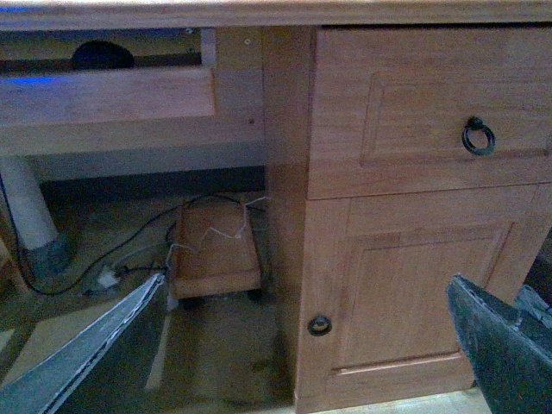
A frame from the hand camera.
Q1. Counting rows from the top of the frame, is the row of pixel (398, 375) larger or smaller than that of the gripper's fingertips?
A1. Larger

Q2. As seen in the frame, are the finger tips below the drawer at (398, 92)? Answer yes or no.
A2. Yes

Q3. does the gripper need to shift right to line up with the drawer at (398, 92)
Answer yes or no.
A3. Yes

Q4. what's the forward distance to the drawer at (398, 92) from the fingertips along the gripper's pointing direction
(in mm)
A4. 314

